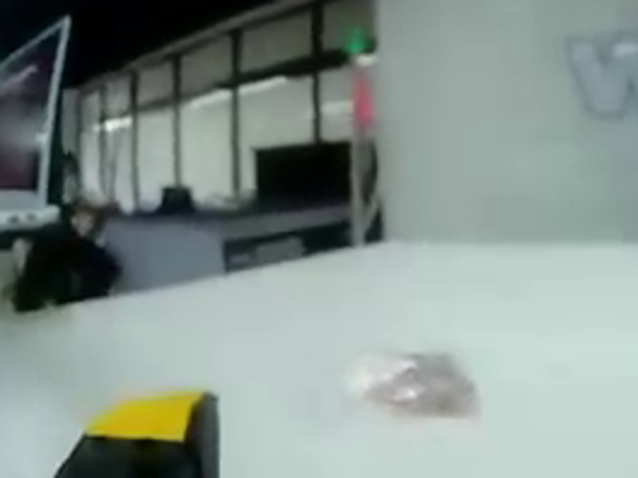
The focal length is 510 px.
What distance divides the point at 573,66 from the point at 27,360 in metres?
2.699

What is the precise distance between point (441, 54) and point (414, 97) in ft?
0.961

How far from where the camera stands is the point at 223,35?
4.510 m

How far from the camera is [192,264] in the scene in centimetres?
242.4

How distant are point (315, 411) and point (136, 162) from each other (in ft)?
18.186

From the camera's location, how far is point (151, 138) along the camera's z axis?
5.246 meters

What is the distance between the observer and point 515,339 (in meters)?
0.463

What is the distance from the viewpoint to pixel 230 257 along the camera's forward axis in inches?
92.85

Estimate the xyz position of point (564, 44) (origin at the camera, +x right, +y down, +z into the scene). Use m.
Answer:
(1.283, -1.027, 2.355)

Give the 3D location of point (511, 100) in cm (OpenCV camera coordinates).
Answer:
(102.4, -74.3, 254.5)

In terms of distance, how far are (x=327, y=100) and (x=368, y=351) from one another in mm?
3616

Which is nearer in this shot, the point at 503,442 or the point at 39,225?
the point at 503,442

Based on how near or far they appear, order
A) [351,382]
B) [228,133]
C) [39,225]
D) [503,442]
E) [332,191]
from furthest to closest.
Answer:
[228,133], [332,191], [39,225], [351,382], [503,442]

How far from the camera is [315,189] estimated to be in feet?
10.380

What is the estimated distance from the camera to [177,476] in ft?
0.268

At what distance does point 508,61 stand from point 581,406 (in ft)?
8.576

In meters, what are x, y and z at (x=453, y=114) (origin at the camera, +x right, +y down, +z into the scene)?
(0.733, -0.684, 2.699)

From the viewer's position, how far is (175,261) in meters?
2.493

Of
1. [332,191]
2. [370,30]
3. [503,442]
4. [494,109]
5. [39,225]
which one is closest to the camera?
[503,442]

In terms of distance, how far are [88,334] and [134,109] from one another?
213.88 inches

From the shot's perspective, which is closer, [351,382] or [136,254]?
[351,382]

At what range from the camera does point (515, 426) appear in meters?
0.296
